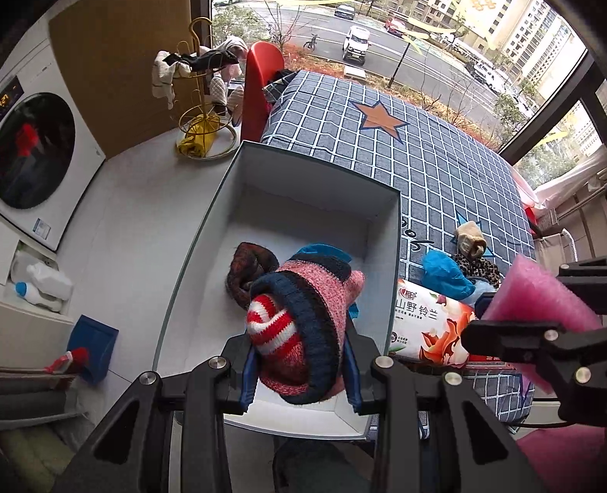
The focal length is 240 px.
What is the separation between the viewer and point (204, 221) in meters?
0.21

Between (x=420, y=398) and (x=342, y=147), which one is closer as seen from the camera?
(x=420, y=398)

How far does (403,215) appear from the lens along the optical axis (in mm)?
386

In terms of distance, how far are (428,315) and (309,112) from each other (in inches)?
17.17

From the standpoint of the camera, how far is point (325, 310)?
0.300 ft

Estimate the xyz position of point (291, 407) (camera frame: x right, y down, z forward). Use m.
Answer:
(-0.014, 0.197, 0.242)

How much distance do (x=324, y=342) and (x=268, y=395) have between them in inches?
8.71

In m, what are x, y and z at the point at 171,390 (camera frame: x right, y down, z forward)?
(-0.046, 0.050, 0.062)

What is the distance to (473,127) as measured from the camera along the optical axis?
8.000 ft

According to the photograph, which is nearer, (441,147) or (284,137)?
(284,137)

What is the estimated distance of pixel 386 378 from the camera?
6.9 centimetres

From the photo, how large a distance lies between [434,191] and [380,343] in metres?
0.35

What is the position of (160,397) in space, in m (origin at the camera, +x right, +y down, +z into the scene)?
(-0.048, 0.051, 0.057)

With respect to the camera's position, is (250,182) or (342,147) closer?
(250,182)

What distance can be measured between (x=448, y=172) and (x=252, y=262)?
19.39 inches

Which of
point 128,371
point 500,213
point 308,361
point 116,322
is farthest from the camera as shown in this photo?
point 116,322

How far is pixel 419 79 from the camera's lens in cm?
265.6

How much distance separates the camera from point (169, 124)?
103.7 centimetres

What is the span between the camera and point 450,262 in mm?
294

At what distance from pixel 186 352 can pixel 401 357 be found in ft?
0.84

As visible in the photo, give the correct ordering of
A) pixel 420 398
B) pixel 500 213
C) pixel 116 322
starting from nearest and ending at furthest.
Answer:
pixel 420 398, pixel 500 213, pixel 116 322

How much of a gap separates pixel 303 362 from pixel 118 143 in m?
1.45

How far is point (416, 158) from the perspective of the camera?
456mm
